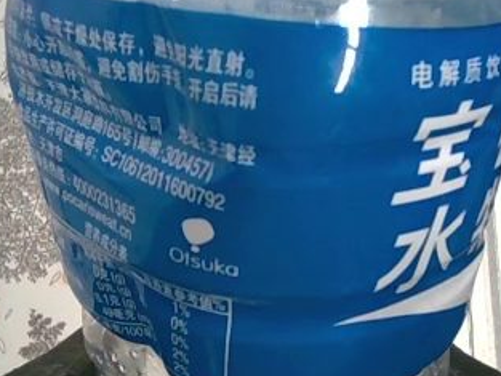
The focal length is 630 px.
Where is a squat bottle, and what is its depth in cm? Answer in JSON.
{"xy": [264, 175], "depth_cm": 5.9}
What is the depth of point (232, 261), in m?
0.065
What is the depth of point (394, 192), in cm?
6.2
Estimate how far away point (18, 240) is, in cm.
37.0
